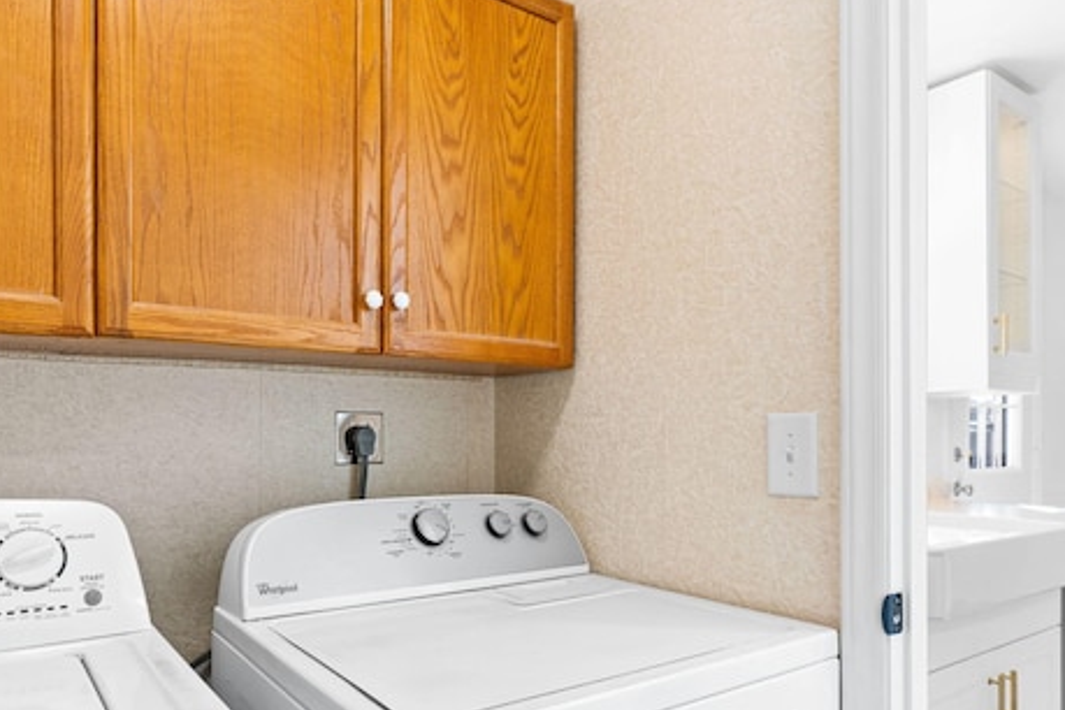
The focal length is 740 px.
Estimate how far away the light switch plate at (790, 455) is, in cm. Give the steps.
Endpoints: (793, 413), (792, 498)
Physical span ≈ 13.7 cm
Apparent span = √((793 - 792)² + (498 - 413)²) = 85 px
Distance from the camera = focal length × physical span / apparent span = 740 × 13.7 / 85 = 119.3 cm
